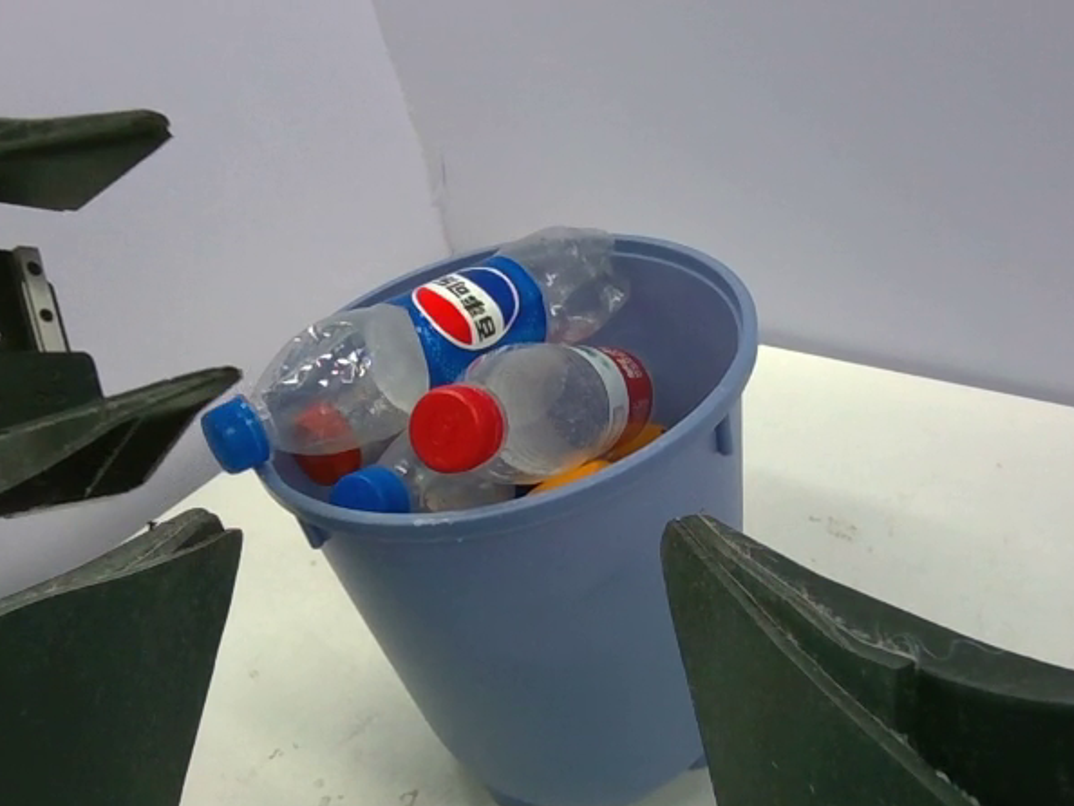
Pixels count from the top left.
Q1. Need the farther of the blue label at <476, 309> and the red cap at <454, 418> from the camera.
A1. The blue label.

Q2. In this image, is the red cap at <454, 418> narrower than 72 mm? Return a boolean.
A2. True

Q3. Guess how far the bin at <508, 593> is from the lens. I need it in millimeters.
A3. 307 mm.

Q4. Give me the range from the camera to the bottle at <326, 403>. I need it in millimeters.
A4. 336 mm.

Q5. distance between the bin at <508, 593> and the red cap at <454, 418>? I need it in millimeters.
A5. 77 mm.

